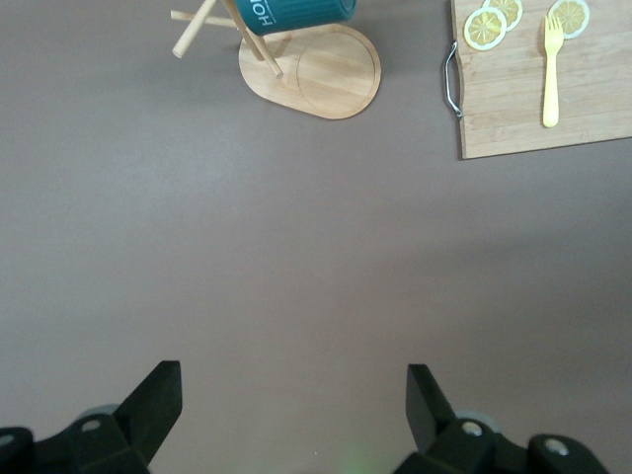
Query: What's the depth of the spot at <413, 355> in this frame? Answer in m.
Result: Roughly 0.661 m.
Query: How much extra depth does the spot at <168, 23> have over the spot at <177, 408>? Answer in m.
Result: Roughly 0.430 m.
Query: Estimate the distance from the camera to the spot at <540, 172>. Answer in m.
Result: Roughly 0.611 m.
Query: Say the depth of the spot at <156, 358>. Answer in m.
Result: Roughly 0.665 m.
